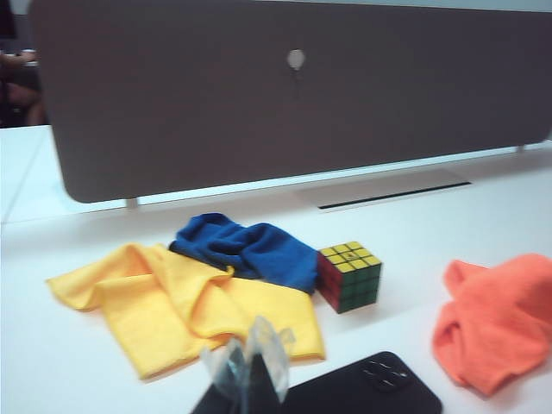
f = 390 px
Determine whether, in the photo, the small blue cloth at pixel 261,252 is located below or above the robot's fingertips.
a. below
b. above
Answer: b
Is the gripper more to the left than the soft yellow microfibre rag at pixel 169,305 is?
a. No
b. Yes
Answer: a
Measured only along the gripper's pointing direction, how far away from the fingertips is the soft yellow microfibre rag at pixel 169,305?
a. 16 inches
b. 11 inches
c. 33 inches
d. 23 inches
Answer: b
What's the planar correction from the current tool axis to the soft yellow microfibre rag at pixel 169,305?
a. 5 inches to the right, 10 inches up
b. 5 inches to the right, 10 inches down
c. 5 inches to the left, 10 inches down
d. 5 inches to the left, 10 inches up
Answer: c
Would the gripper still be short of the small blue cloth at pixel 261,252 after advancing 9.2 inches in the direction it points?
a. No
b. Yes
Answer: b
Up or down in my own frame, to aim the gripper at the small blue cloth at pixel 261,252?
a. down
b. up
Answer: a
